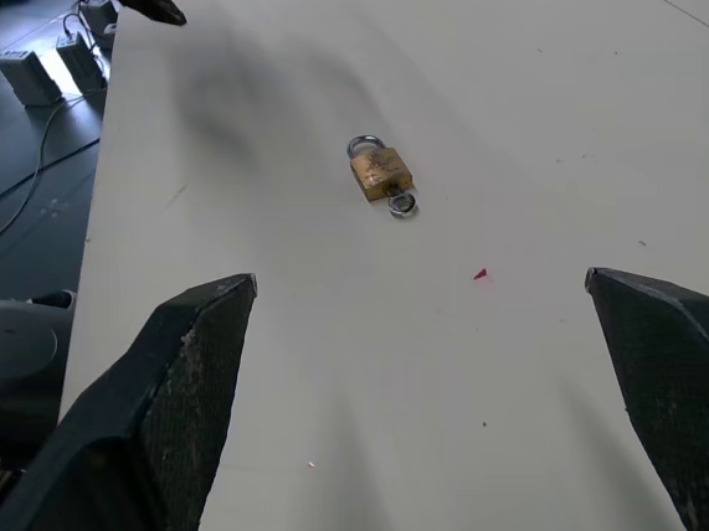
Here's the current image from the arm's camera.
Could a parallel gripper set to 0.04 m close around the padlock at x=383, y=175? yes
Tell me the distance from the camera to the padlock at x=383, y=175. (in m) Approximately 0.230 m.
